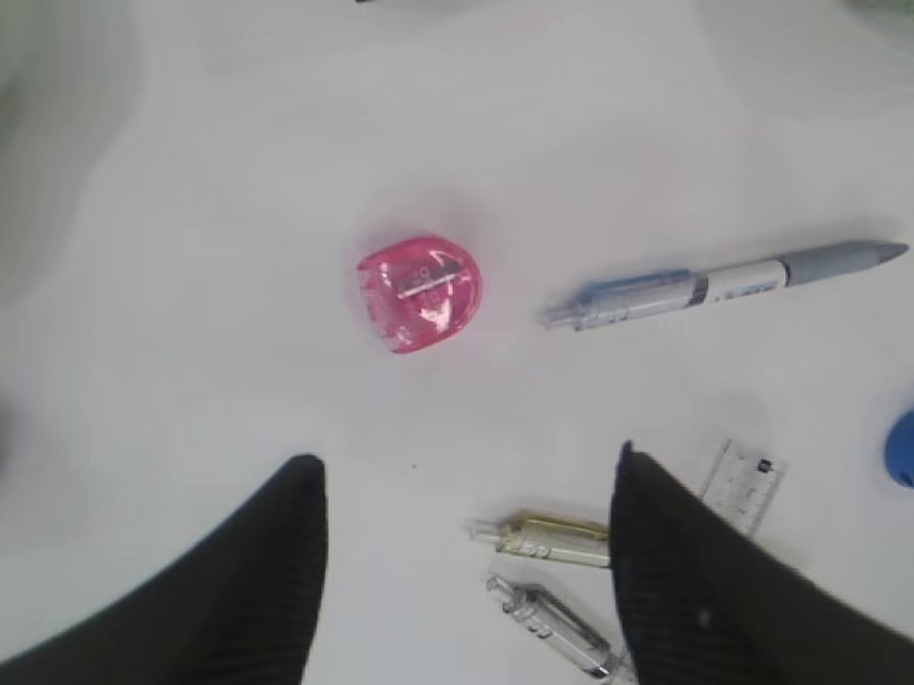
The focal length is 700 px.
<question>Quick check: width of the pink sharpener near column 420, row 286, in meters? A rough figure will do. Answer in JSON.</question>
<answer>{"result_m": 0.04}</answer>
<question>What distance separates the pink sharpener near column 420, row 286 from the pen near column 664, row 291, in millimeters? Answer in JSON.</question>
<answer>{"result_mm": 91}</answer>
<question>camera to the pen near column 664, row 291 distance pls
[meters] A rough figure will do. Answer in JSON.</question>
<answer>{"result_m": 0.26}</answer>
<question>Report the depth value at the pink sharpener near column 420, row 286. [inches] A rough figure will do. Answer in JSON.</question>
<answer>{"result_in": 9}</answer>
